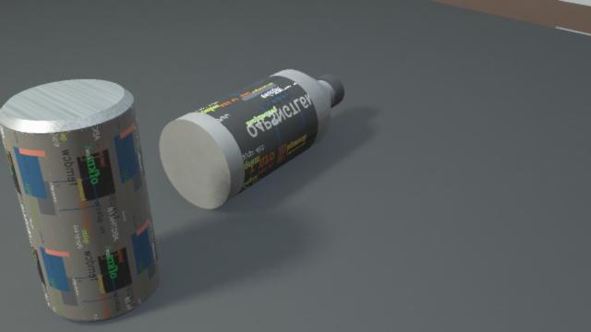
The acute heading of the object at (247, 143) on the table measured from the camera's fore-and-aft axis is 36°.
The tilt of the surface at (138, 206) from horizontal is 90°.
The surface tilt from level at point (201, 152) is 90°.
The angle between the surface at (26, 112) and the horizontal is 0°.
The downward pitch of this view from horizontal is 28°.
